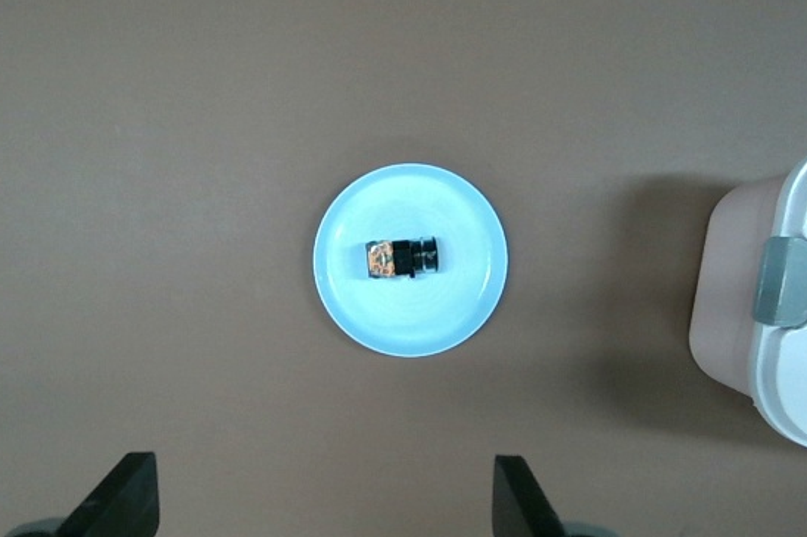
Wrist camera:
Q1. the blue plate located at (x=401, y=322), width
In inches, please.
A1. 7.3 inches

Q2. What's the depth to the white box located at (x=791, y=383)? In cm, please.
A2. 41.1 centimetres

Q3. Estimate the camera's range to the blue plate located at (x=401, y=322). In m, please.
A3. 0.567 metres

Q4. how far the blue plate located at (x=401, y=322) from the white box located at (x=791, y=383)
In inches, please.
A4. 12.4 inches

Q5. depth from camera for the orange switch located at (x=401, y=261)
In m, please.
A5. 0.533 metres

